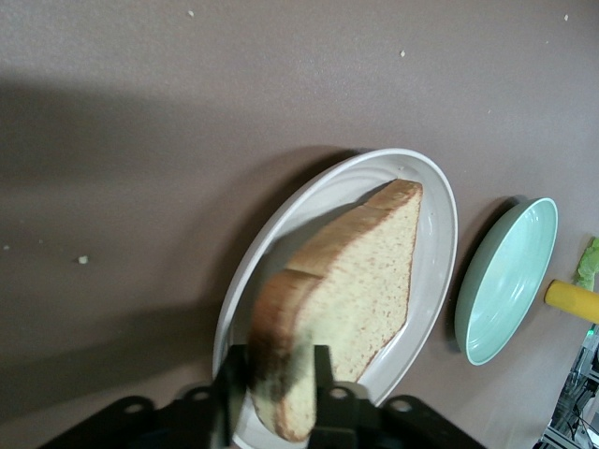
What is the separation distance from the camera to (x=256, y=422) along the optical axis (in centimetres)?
20.2

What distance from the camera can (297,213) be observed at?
0.19 meters

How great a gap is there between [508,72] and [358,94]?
7.05 inches

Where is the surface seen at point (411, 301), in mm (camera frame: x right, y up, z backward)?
(86, -58, -288)

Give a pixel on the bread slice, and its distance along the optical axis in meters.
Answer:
(360, 282), 0.186 meters

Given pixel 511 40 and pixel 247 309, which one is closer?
pixel 247 309

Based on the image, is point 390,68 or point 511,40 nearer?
point 390,68

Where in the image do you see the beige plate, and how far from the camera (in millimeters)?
[440,253], 282 millimeters

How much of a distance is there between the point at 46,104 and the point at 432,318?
0.936 ft

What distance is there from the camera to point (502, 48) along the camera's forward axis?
0.921ft

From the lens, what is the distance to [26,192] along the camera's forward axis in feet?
0.40

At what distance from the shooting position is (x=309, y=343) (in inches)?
6.32

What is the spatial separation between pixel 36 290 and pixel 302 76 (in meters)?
0.14

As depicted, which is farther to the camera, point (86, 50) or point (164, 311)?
point (164, 311)

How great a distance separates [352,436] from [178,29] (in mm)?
147

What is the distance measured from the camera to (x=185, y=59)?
139 millimetres

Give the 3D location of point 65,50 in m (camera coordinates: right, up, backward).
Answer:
(-0.076, 0.057, -0.116)

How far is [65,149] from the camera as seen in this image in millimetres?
124

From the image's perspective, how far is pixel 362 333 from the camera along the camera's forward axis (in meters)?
0.21
